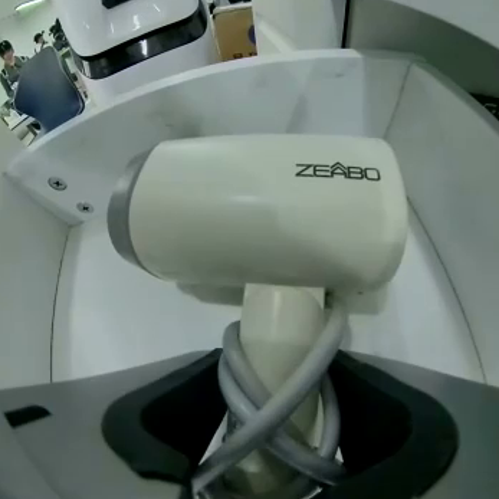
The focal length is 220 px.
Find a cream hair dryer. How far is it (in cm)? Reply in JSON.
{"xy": [261, 210], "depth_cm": 8.2}
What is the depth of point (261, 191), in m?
0.083
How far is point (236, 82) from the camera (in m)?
0.101
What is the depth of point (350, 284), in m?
0.092
